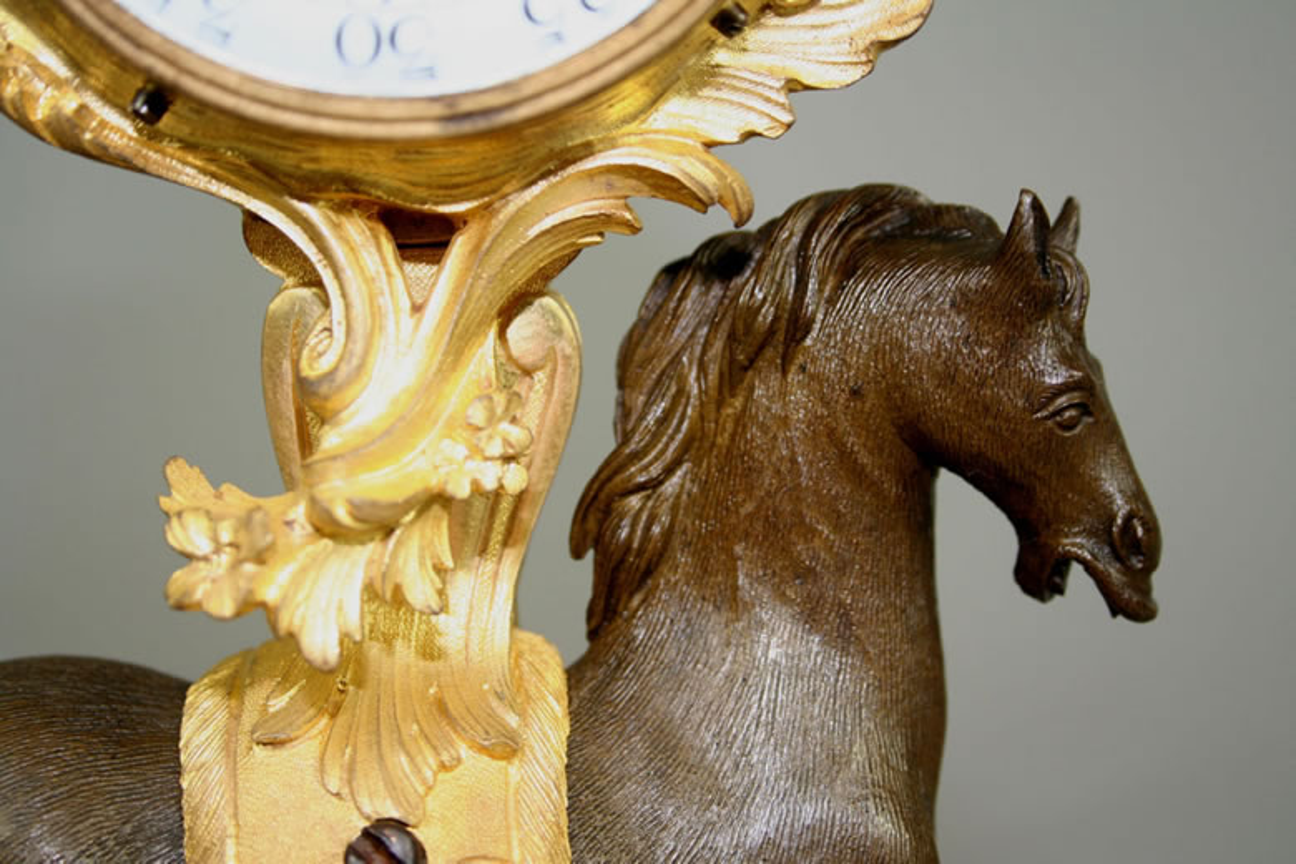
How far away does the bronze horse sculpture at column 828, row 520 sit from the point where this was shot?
291 mm.
